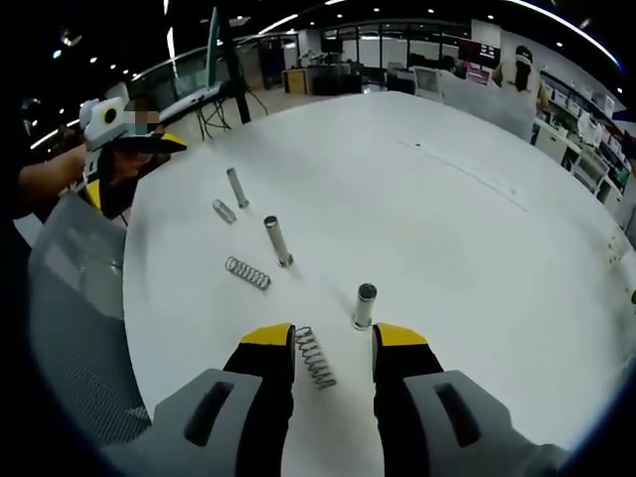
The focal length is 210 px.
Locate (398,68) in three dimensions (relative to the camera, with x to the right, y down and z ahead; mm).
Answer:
(1715, -3926, 3611)

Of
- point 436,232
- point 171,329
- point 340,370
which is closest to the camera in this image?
point 340,370

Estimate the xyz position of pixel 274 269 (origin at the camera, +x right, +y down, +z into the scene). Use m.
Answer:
(-0.052, 0.036, 0.206)

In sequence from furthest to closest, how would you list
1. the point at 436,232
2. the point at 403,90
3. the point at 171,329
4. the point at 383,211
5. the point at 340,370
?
the point at 403,90 > the point at 383,211 > the point at 436,232 > the point at 171,329 > the point at 340,370

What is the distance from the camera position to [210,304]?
17.9cm

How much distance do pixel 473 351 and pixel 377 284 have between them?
11.4cm

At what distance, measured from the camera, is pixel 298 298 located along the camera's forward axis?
183mm

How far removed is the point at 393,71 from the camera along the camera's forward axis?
360.6 cm

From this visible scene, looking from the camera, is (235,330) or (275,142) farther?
(275,142)

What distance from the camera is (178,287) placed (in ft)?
0.631

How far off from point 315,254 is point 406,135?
391 millimetres

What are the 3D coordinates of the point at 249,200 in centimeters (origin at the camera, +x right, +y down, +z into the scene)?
(-11.1, -4.9, 29.0)

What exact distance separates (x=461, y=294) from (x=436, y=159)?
285 millimetres

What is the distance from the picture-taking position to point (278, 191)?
0.300m

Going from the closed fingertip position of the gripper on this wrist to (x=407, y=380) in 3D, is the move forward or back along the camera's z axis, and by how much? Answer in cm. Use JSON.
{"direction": "back", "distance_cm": 7.1}

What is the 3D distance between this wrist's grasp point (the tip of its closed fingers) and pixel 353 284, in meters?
0.069

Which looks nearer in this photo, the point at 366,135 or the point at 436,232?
the point at 436,232

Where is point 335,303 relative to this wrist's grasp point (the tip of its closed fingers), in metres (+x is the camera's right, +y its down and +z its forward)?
(0.004, -0.001, 0.052)

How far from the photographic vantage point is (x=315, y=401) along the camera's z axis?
0.119 metres

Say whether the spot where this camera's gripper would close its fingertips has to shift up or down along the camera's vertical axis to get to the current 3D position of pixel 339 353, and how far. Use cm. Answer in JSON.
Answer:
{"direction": "down", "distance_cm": 3.2}

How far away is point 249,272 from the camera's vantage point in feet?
0.664

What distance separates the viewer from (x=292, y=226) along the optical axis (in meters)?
0.247

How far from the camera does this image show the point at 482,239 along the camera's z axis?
211 millimetres

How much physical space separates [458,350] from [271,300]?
17.4cm

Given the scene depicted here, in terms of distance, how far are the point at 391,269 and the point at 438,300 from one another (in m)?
0.057

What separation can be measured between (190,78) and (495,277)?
596.0cm

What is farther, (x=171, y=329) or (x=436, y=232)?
(x=436, y=232)
